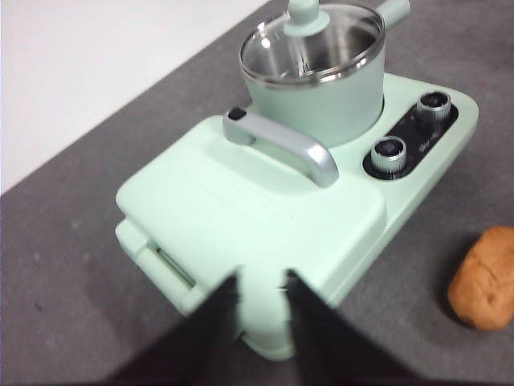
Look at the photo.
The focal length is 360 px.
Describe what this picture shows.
A pale green cooking appliance with a closed flat cover and a small pot sits on a dark grey surface, with a brown lumpy object nearby.
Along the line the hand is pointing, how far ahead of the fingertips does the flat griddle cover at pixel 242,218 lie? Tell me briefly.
Around 19.9 cm to go.
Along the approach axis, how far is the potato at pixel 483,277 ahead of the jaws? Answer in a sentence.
That'd be 13.7 cm.
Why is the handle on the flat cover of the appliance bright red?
It isn't red; it's silver-grey.
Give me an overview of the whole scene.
A mint green tabletop cooker stands on a dark grey surface, with its wide cover shut and a matching pot with a see-through lid at the back. Two silver knobs sit on a black panel beside the pot. A rounded orange-brown item lies to the right, and something dark and blurry blocks part of the view at the bottom.
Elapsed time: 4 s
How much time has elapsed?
4 seconds
